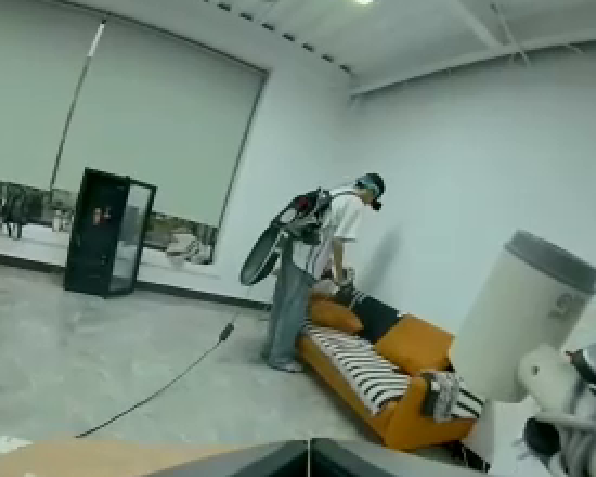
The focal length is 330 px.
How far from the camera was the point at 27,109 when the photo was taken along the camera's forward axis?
256.2 centimetres

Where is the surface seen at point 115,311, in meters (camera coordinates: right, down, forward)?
(-1.469, 0.551, 2.399)

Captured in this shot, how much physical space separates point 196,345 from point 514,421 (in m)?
2.12

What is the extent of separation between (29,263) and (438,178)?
3715 mm

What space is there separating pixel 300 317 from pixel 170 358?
0.92 metres

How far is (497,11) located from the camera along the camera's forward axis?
1849 millimetres

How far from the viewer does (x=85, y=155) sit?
2.87 meters

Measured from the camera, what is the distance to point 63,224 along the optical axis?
281.8 cm

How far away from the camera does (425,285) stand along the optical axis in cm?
229.2

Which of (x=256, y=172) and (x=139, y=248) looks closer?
(x=139, y=248)

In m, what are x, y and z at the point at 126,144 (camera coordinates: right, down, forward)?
(-1.669, -0.956, 3.021)

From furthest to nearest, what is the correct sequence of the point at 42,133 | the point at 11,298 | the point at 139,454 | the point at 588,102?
the point at 42,133
the point at 11,298
the point at 588,102
the point at 139,454

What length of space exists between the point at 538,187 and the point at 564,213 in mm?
246

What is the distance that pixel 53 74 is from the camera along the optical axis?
263.1 centimetres

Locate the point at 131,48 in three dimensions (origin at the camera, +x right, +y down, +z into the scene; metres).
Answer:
(-1.644, -1.923, 2.914)

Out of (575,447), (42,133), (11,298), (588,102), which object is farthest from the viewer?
(42,133)

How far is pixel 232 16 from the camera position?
120.56 inches

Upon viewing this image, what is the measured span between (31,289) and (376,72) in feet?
12.86

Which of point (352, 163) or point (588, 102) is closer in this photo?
point (588, 102)

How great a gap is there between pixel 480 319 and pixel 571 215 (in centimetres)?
190.7

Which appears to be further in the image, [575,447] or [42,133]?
[42,133]

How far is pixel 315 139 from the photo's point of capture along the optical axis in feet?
12.25

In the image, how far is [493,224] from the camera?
195.8cm
